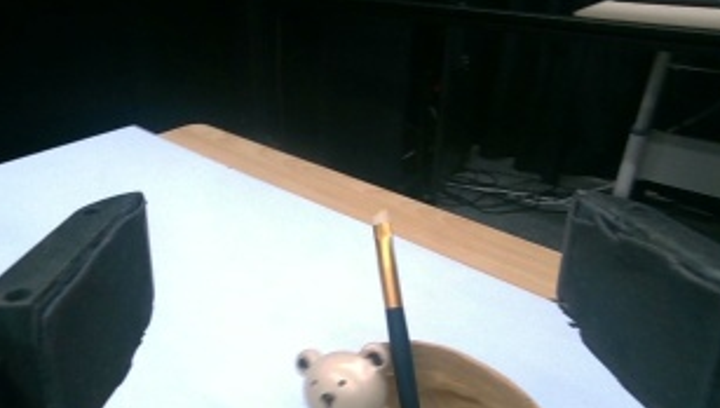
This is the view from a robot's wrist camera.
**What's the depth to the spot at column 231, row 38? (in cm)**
140.5 cm

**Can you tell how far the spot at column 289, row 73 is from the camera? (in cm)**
153.2 cm

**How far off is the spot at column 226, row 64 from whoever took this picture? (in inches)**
55.9 in

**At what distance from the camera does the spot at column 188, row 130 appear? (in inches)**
26.9 in

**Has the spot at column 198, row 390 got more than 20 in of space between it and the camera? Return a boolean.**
False

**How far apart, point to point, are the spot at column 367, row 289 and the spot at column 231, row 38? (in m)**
1.217 m

